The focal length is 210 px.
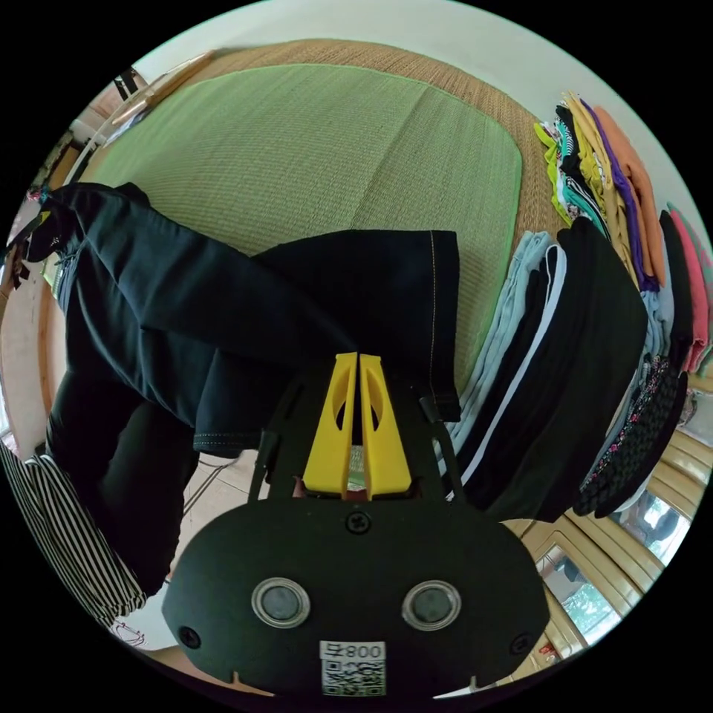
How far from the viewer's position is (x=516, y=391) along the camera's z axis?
7.04 inches

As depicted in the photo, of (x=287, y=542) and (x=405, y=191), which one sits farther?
(x=405, y=191)

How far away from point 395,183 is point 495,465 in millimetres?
379

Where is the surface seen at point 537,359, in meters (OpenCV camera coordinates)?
(0.178, -0.003, 0.163)

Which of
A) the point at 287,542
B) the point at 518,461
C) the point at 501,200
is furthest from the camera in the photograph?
the point at 501,200

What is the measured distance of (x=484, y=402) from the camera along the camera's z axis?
237 mm

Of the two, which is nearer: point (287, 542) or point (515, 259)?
point (287, 542)

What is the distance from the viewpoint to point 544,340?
0.159 metres

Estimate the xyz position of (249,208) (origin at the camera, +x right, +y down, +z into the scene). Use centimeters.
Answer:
(-15.1, -21.1, 21.6)

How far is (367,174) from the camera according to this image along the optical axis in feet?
0.722

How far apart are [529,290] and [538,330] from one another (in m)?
0.078

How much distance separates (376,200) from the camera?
0.749 ft

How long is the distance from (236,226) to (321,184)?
0.129 m

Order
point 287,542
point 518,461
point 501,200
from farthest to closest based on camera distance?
point 501,200 > point 518,461 > point 287,542

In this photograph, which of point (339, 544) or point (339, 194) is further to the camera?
point (339, 194)

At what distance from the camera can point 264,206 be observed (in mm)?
218

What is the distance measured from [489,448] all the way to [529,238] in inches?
12.27

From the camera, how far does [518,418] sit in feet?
0.557

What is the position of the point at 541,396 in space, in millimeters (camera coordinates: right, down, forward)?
(178, 34, 155)

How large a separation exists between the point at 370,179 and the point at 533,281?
266 mm

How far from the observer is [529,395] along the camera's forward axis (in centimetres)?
16.3

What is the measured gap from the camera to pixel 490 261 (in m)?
0.251

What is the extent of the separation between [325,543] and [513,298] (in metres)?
0.332
